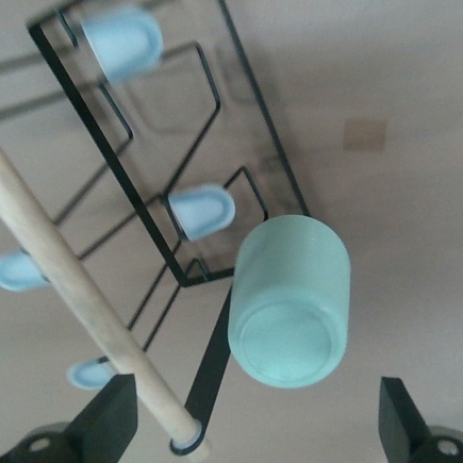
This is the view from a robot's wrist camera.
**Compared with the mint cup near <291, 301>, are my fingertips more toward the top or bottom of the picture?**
The fingertips are closer to the bottom edge than the mint cup near <291, 301>.

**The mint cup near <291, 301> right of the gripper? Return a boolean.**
True

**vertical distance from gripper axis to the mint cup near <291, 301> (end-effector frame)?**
A correction of 2.6 cm up.

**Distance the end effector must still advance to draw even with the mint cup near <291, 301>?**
Around 3.0 cm to go.

